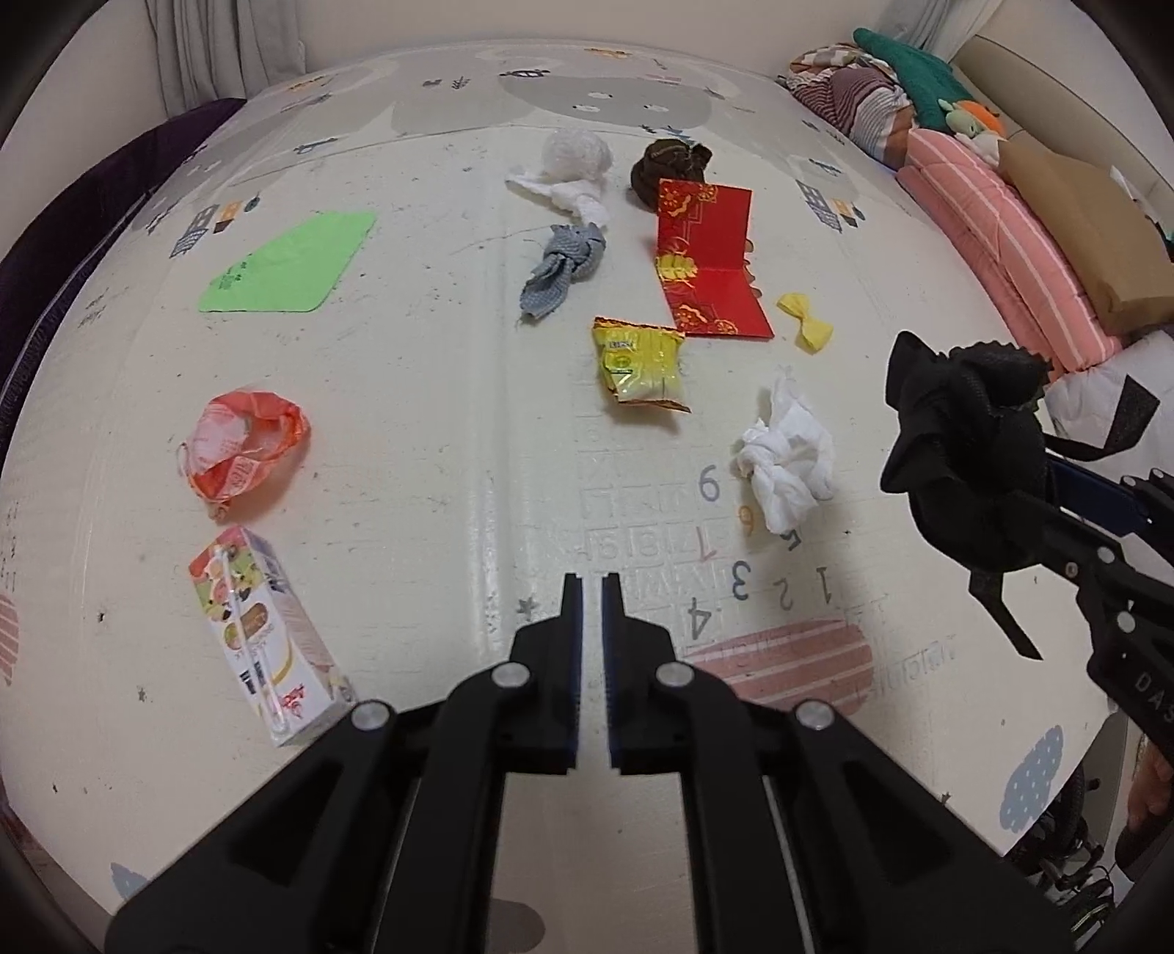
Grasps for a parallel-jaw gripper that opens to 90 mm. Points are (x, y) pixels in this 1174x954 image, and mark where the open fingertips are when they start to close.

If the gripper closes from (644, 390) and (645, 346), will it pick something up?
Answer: No

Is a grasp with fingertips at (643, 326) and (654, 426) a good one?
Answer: Yes

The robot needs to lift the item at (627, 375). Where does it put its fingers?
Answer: [[584, 358], [687, 375]]

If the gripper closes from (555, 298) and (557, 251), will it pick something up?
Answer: No

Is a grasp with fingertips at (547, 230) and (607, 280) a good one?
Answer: Yes

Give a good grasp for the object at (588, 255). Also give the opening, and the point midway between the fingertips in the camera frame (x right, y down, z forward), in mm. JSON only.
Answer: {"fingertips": [[536, 260], [608, 266]], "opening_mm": 59, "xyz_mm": [-13, -175, 341]}

